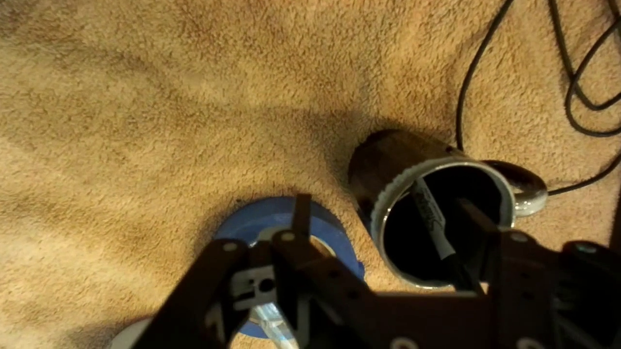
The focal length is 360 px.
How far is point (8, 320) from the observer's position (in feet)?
0.828

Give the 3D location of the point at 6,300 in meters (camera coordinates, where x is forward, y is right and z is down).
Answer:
(0.246, -0.212, 0.086)

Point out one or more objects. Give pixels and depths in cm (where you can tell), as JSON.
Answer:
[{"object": "black cable", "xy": [470, 74]}, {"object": "blue tape roll", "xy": [271, 214], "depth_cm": 22.9}, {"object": "white label", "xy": [432, 218], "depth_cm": 20.5}]

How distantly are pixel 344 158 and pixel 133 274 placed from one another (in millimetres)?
171

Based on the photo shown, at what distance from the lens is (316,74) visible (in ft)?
0.730

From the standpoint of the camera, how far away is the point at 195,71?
0.689 ft

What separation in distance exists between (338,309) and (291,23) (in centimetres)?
17.8

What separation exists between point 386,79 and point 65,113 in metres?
0.195

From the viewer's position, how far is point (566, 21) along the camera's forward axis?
0.775 feet

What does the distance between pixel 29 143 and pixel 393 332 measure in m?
0.236

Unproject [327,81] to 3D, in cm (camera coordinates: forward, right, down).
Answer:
(22.5, 0.9, -6.0)

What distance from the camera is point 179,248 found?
0.253 m

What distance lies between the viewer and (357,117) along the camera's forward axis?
9.39 inches

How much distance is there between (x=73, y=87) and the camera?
0.669 feet

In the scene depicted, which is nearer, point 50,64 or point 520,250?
point 520,250

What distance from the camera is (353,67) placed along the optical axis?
0.225 m

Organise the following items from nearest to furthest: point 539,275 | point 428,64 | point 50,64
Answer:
point 539,275, point 50,64, point 428,64

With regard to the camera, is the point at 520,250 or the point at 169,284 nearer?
the point at 520,250
